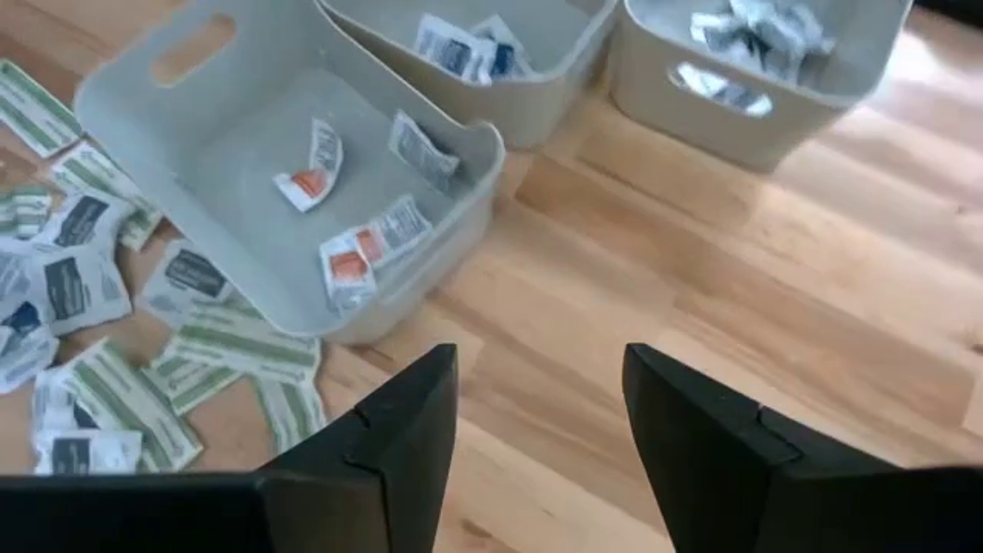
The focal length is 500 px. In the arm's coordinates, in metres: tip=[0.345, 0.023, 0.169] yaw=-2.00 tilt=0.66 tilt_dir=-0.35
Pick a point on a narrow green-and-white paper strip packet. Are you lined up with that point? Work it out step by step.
Narrow green-and-white paper strip packet: at (117, 397)
Spot straight below the gripper: (539, 402)
Error right in the picture ≈ -0.238 m
Error up in the picture ≈ 0.001 m
Picture right, in the arm's axes = (cos(yaw), sin(yaw)) = (cos(-2.00), sin(-2.00)) = (-0.416, -0.909)
Picture up, in the arm's axes = (-sin(yaw), cos(yaw)) = (0.909, -0.416)
Move = error right * picture right + error up * picture up = -0.238 * (-0.416, -0.909) + 0.001 * (0.909, -0.416) = (0.100, 0.216) m
Goal = tip + move = (0.345, 0.023) + (0.100, 0.216) = (0.445, 0.239) m
Distance to move = sqrt(0.100^2 + 0.216^2) = 0.238 m
Lined up (within 0.02 m)? 0.238 >= 0.02, so no
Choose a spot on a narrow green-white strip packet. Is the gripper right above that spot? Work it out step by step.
Narrow green-white strip packet: at (292, 404)
Spot straight below the gripper: (539, 402)
Error right in the picture ≈ -0.139 m
Error up in the picture ≈ -0.002 m
Picture right, in the arm's axes = (cos(yaw), sin(yaw)) = (cos(-2.00), sin(-2.00)) = (-0.416, -0.909)
Picture up, in the arm's axes = (-sin(yaw), cos(yaw)) = (0.909, -0.416)
Move = error right * picture right + error up * picture up = -0.139 * (-0.416, -0.909) + (-0.002) * (0.909, -0.416) = (0.056, 0.127) m
Goal = tip + move = (0.345, 0.023) + (0.056, 0.127) = (0.401, 0.150) m
Distance to move = sqrt(0.056^2 + 0.127^2) = 0.139 m
Lined up (within 0.02 m)? 0.139 >= 0.02, so no
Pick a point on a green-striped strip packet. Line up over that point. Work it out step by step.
Green-striped strip packet: at (189, 381)
Spot straight below the gripper: (539, 402)
Error right in the picture ≈ -0.199 m
Error up in the picture ≈ 0.010 m
Picture right, in the arm's axes = (cos(yaw), sin(yaw)) = (cos(-2.00), sin(-2.00)) = (-0.416, -0.909)
Picture up, in the arm's axes = (-sin(yaw), cos(yaw)) = (0.909, -0.416)
Move = error right * picture right + error up * picture up = -0.199 * (-0.416, -0.909) + 0.010 * (0.909, -0.416) = (0.092, 0.177) m
Goal = tip + move = (0.345, 0.023) + (0.092, 0.177) = (0.437, 0.200) m
Distance to move = sqrt(0.092^2 + 0.177^2) = 0.199 m
Lined up before the move (within 0.02 m)? 0.199 >= 0.02, so no
